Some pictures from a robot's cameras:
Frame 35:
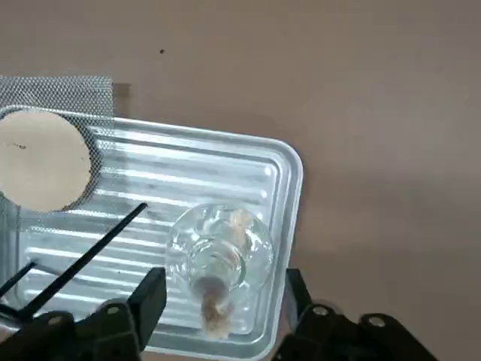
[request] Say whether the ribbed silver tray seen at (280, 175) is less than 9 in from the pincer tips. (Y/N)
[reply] Y.
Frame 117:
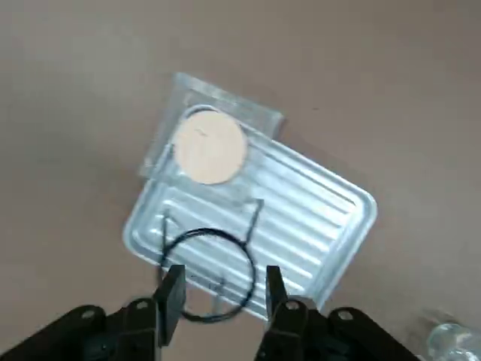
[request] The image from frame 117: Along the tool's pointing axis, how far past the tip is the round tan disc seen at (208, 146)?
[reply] About 7.5 in.
